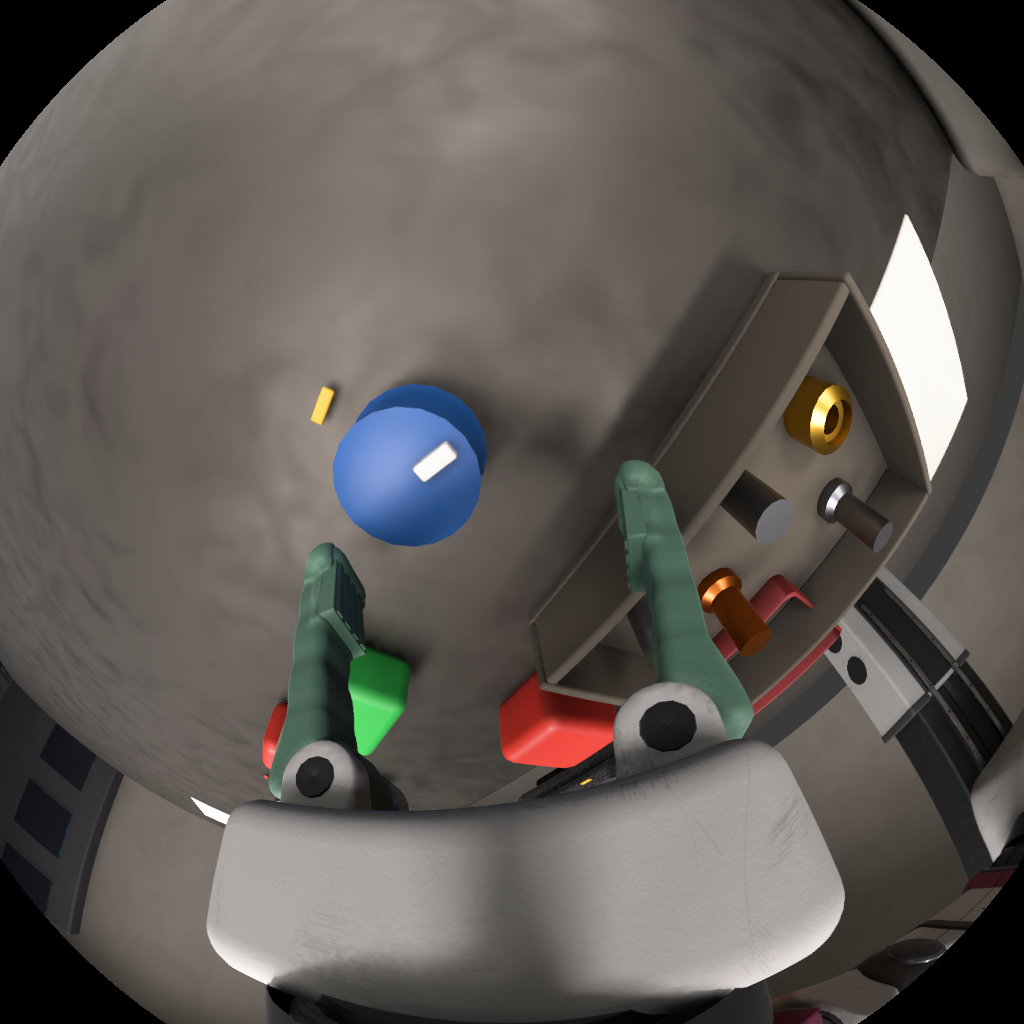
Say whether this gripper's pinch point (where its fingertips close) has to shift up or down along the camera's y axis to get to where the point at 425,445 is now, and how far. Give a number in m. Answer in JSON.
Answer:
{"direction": "up", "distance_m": 0.029}

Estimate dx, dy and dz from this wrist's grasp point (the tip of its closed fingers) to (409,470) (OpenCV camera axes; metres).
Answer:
(-0.021, -0.022, -0.019)

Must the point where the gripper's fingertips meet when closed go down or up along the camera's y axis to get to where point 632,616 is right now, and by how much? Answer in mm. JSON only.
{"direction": "down", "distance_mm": 39}

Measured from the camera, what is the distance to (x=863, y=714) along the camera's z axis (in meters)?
1.947

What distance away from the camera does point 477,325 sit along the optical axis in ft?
0.427

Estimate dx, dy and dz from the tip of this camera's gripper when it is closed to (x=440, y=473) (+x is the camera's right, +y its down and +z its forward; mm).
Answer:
(-11, -21, -17)

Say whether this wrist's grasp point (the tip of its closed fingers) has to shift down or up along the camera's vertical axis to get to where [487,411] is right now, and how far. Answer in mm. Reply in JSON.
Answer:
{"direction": "up", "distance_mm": 49}

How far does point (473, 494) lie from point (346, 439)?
4.7 cm

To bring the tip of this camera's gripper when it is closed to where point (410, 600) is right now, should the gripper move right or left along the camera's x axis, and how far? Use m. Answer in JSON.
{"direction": "left", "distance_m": 0.043}

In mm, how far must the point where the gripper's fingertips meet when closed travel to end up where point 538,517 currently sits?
46

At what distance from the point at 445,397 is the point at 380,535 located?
56 millimetres

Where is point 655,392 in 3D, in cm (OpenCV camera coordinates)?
(6.2, -5.2, 14.8)

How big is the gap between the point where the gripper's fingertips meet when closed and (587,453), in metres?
0.062

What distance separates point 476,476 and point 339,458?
47mm

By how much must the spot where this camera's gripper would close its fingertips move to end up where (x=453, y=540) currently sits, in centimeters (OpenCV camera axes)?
(-1.6, 0.5, 4.0)

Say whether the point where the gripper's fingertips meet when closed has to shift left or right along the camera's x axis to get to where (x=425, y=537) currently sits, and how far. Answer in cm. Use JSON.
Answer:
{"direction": "left", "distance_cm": 1.9}

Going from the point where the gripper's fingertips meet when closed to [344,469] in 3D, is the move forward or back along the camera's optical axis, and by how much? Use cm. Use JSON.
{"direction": "back", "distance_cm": 2.0}

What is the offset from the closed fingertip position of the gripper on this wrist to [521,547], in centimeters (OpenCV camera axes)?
(1.7, 0.9, 4.6)

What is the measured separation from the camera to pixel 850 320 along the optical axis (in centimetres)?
9.4

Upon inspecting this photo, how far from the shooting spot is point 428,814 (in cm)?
3.7
